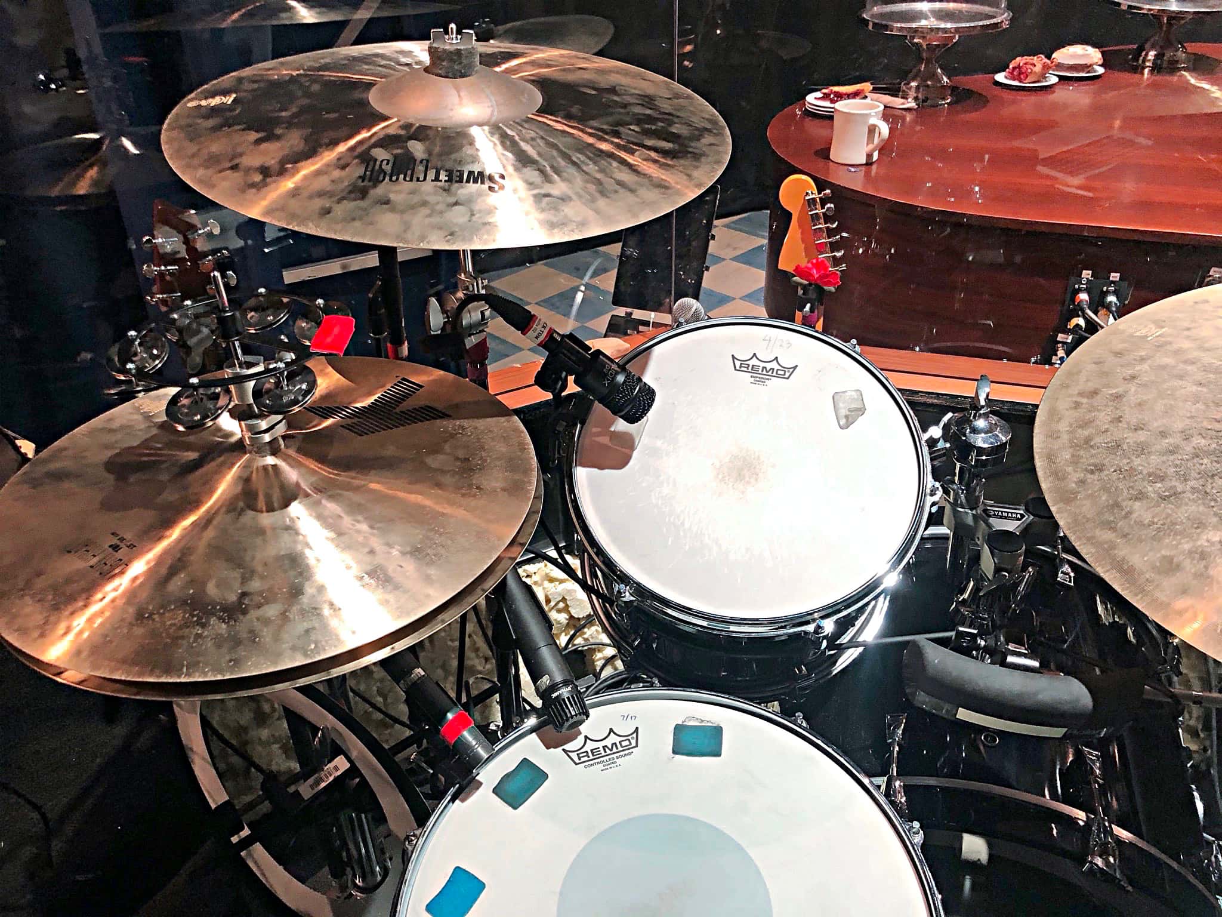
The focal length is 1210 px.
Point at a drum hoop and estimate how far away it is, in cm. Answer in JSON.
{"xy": [778, 620], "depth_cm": 104.9}
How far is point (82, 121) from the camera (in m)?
1.574
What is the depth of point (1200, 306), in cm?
84.6
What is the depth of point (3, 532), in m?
0.893
